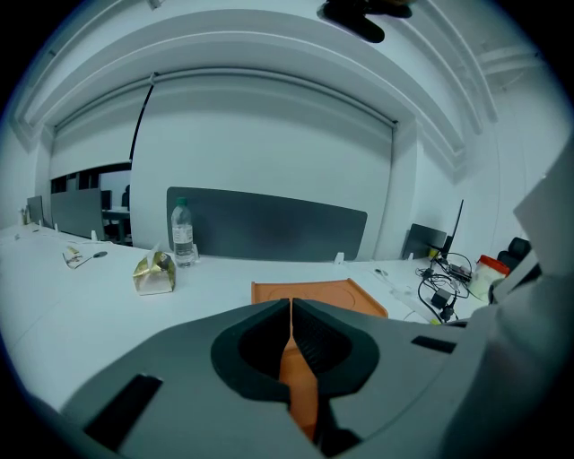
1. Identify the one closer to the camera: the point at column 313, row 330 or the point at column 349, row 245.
Of the point at column 313, row 330 and the point at column 349, row 245, the camera is closer to the point at column 313, row 330.
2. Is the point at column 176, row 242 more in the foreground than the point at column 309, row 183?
Yep.
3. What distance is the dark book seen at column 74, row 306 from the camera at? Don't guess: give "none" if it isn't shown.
none
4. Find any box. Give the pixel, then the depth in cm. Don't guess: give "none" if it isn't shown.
column 313, row 291, 28.2 centimetres
